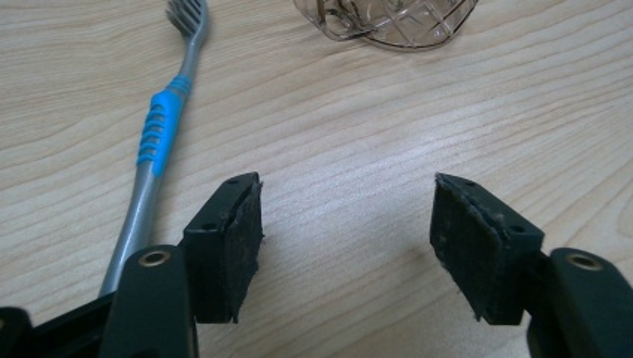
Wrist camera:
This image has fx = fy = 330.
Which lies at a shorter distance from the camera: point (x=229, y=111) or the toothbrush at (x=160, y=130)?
the toothbrush at (x=160, y=130)
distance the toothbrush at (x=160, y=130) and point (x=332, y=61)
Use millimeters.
84 millimeters
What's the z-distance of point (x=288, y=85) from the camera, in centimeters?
14.6 centimeters
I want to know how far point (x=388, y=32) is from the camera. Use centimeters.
15.1 centimeters
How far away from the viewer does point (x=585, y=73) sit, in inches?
6.2 inches
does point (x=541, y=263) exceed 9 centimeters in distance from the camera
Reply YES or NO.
NO
